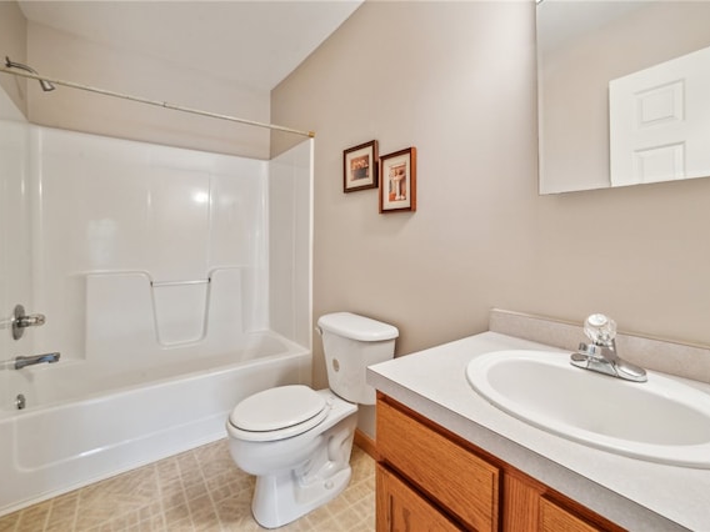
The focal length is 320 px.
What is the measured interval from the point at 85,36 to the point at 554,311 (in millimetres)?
3093

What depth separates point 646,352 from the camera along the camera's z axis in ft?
2.60

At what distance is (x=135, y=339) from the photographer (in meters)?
2.30

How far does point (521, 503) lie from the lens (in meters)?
0.53

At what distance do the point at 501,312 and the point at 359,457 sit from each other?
3.90ft

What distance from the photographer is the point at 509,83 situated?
111cm

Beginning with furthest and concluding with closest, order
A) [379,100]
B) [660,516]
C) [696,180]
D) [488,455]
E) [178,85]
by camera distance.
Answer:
[178,85]
[379,100]
[696,180]
[488,455]
[660,516]

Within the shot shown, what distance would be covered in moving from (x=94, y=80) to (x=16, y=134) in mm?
705

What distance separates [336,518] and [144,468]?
1.03m

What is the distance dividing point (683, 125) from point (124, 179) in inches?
110

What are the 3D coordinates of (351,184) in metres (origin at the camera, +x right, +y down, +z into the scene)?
(-0.01, -0.46, 1.82)

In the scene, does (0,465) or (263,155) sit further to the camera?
(263,155)

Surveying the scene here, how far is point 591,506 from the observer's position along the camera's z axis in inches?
17.0

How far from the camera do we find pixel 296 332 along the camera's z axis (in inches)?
93.8

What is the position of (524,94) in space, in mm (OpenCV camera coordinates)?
(572, -579, 1069)

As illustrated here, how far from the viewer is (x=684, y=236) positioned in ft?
2.48

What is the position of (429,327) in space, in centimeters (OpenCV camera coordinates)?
(33, 27, 141)

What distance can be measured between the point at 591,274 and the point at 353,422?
1225 mm

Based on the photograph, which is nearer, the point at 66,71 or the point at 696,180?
the point at 696,180

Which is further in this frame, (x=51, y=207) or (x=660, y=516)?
(x=51, y=207)

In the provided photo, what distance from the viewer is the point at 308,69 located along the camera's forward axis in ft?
7.42

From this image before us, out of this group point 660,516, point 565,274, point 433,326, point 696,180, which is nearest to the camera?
point 660,516

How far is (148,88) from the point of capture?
7.86 ft
